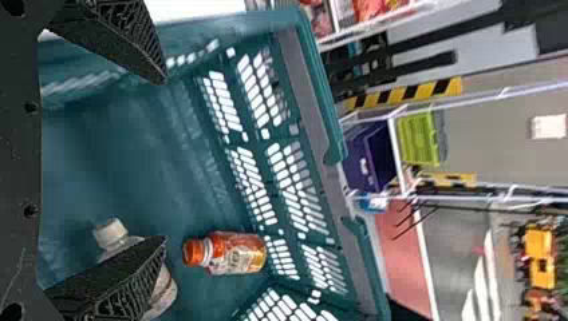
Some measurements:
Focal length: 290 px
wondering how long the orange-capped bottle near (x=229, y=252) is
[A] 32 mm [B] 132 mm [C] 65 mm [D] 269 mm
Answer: B
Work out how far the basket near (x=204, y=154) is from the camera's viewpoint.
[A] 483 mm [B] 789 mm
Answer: A
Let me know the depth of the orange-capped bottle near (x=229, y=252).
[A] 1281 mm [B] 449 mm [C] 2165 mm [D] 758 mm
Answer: B
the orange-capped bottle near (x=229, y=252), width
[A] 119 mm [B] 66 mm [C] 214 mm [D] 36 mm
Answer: B
